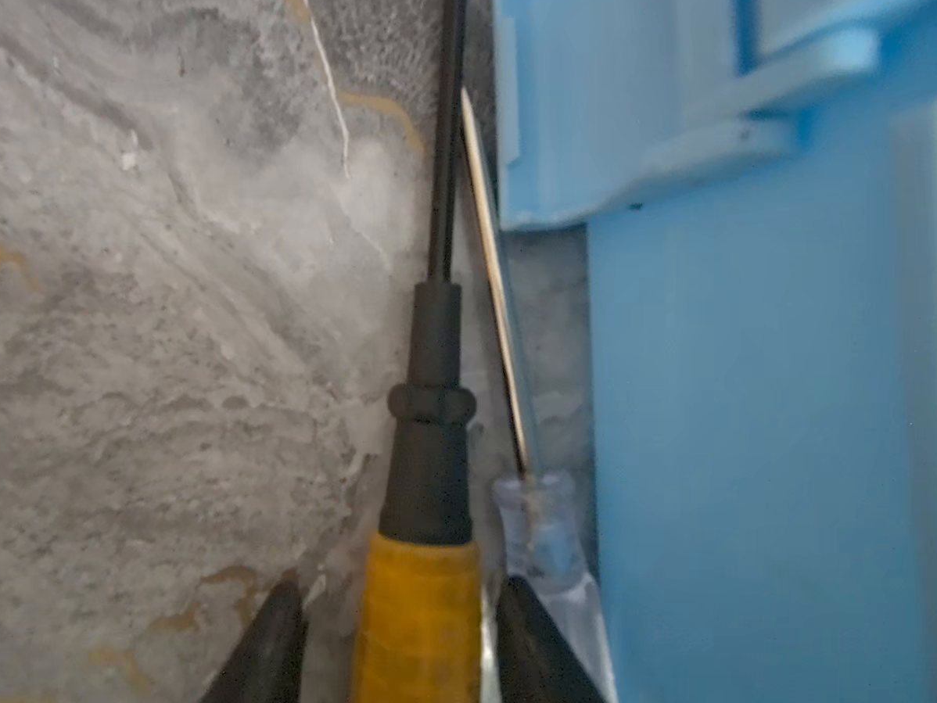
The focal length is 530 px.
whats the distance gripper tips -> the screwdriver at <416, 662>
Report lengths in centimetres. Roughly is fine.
1
